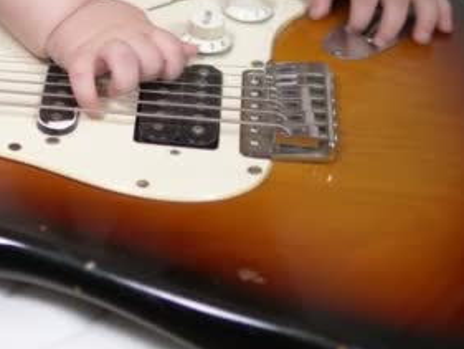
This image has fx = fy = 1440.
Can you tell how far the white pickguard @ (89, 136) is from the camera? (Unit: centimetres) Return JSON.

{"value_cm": 64.8}

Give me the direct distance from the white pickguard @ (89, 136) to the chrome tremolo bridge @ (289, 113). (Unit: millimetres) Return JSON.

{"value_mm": 92}

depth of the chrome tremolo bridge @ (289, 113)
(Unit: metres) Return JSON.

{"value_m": 0.657}

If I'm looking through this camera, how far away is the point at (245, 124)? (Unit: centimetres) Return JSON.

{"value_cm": 65.2}

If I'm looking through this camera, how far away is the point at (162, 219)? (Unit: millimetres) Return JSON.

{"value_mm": 603}

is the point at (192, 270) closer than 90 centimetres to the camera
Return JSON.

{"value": true}

